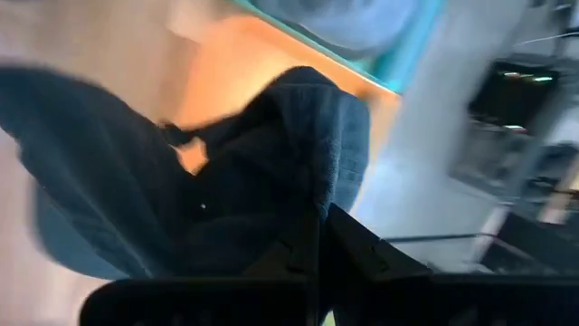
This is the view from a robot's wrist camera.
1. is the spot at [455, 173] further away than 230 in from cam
No.
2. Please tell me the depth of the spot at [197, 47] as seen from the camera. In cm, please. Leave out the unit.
28.6
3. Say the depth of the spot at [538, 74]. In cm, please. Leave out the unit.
217.9
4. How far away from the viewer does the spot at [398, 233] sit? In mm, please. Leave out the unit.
2754
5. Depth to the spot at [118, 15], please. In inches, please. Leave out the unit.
9.4
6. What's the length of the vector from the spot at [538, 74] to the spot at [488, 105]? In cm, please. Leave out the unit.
37.6
